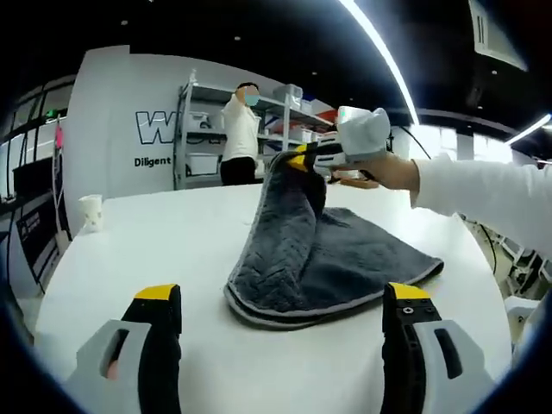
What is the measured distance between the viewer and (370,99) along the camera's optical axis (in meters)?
3.735

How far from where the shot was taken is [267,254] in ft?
0.727

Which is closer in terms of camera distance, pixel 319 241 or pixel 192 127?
pixel 319 241

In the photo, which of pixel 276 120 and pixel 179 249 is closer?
pixel 179 249

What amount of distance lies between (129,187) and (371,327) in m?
2.706

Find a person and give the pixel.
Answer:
(241, 134)

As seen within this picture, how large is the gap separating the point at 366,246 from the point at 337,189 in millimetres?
895

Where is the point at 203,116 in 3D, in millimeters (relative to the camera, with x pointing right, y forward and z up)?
(-933, 1897, 1106)

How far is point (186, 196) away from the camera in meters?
0.709

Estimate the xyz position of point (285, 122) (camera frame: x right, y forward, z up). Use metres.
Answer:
(0.089, 2.607, 1.285)

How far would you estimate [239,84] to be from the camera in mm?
2581

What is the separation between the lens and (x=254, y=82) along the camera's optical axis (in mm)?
2765

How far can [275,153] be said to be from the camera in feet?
11.095

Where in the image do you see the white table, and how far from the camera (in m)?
(155, 241), 0.287 m

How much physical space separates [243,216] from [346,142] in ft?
1.119

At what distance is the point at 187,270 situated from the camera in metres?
0.223

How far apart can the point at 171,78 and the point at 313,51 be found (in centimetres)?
219.2

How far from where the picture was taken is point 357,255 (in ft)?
0.895

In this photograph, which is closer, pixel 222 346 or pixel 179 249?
pixel 222 346
